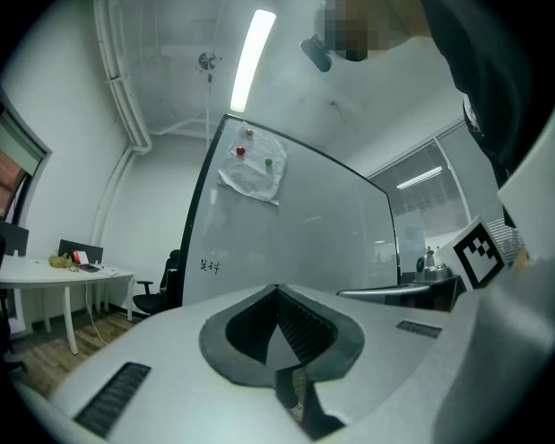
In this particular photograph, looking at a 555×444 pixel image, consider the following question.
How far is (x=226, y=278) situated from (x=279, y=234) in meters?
0.193

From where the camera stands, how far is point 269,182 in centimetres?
43.2

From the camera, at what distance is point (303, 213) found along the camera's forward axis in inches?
18.34

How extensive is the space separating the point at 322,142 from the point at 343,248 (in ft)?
9.329

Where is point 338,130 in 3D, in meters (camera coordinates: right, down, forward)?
(1.229, -1.844, 2.271)

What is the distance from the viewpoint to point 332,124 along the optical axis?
2148 mm

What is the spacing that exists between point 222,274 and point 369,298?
1.028 feet

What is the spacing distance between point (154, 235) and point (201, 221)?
7.414 feet

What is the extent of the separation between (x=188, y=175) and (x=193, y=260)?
2501mm

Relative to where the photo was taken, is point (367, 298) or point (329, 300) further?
point (367, 298)

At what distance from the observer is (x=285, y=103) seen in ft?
6.001

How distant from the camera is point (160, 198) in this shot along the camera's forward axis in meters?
1.855

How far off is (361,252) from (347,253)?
11.5 centimetres

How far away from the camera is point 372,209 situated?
0.705m

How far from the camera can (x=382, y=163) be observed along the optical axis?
4.903 ft

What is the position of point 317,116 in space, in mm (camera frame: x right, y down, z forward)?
(735, -1931, 2027)

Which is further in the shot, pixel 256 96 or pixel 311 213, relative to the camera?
pixel 256 96

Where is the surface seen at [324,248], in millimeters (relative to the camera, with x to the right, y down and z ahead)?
(169, 98, 472)

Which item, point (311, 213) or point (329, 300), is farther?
point (311, 213)

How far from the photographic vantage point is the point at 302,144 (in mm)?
559

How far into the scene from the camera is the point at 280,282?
374mm

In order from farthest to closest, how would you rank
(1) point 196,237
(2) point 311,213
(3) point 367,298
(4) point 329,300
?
(2) point 311,213, (1) point 196,237, (3) point 367,298, (4) point 329,300

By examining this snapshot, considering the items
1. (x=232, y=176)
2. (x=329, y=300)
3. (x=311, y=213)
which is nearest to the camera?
(x=329, y=300)
